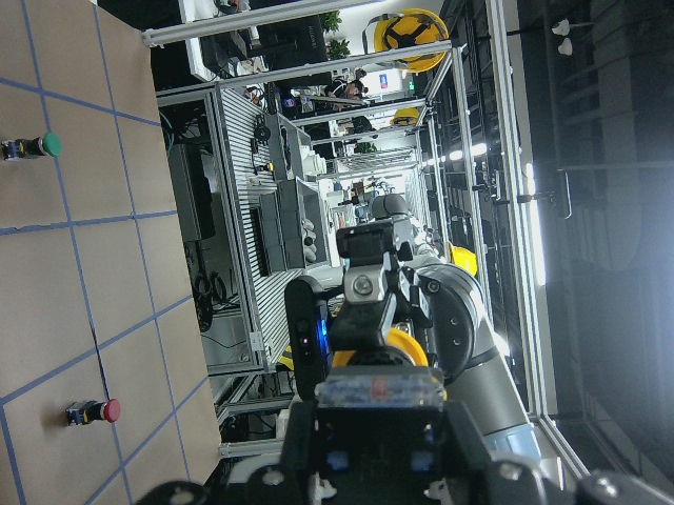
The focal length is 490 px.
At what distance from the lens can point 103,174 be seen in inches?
38.35

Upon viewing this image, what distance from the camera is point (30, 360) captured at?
28.45 inches

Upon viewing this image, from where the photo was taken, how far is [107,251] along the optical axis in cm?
94.9

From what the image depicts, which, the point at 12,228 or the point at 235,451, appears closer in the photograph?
the point at 12,228

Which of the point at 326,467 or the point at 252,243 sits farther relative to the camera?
the point at 252,243

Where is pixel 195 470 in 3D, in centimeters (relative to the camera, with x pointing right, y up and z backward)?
(-34.0, -49.6, -111.5)

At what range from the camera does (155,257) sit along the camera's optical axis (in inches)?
43.69

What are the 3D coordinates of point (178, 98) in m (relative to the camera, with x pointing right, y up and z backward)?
(-0.618, 0.572, -1.825)

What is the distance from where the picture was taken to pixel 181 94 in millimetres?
1825

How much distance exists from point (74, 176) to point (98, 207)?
0.256 feet

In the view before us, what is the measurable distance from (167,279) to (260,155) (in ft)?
3.608

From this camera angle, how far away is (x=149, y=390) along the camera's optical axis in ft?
3.280

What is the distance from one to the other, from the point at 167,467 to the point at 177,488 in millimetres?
1062

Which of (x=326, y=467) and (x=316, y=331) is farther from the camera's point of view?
(x=316, y=331)

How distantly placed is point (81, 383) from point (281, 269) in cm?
105.7

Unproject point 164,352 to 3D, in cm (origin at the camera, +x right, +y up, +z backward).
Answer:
(-39.8, -22.2, -108.5)

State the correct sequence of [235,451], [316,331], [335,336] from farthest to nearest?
[235,451], [316,331], [335,336]

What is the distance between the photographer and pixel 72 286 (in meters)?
0.836

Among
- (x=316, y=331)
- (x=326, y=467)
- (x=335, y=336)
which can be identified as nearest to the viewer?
(x=326, y=467)

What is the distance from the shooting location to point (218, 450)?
124.1cm

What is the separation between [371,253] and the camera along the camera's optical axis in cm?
24.5

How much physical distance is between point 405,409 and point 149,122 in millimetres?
1218

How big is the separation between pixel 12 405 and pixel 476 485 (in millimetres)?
771
